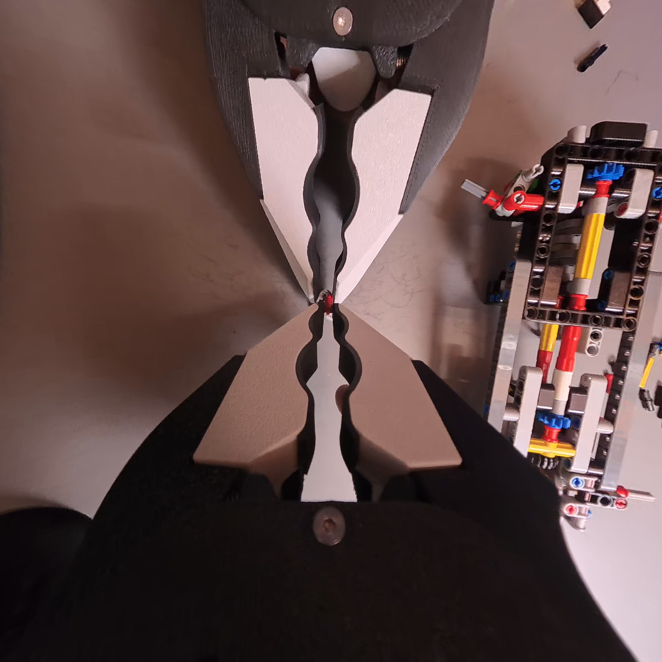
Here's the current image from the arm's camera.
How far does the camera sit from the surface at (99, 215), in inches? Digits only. 6.3
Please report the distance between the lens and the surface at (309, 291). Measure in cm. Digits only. 15.7
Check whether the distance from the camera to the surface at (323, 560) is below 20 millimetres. nope
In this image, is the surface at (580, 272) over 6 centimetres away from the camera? yep
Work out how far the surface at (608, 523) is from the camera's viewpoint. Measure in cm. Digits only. 21.2
